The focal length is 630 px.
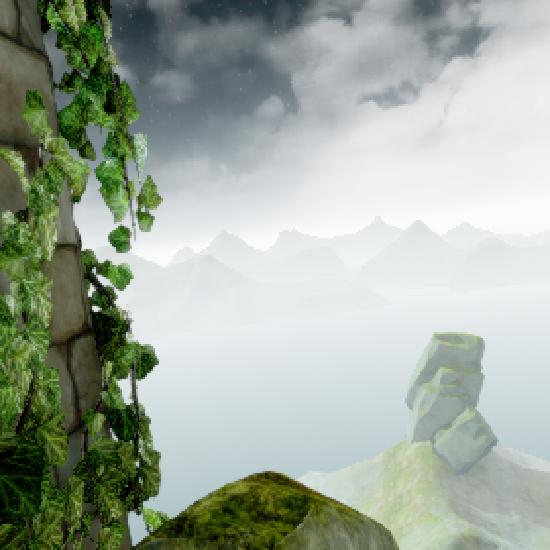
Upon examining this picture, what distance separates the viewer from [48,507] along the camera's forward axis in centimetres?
200

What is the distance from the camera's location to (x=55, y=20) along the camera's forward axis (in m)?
2.66

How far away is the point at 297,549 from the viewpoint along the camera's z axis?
1.59m

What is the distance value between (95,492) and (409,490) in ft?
275

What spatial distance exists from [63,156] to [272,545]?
1.40 meters

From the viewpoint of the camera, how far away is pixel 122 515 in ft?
8.42

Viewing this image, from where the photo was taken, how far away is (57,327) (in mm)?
2270

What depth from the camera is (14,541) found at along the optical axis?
63.4 inches

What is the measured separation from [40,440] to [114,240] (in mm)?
1098

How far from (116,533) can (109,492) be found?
402 millimetres

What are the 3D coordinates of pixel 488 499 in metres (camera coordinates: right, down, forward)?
(25.99, 28.45, 78.96)

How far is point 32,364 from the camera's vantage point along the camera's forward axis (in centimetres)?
183

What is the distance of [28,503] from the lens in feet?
5.21

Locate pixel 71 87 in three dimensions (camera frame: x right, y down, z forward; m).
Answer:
(-0.85, -0.74, 2.61)

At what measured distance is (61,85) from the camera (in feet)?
8.57

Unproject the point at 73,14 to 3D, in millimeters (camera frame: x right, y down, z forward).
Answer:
(-685, -846, 2164)
